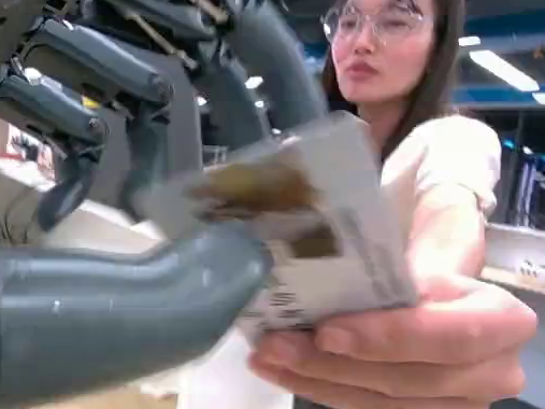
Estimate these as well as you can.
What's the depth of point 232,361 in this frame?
~40.1 cm
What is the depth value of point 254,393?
~42.2 cm
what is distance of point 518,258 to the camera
~199.9 cm
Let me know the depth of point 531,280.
~184.3 cm
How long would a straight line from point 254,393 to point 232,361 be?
~4.6 cm
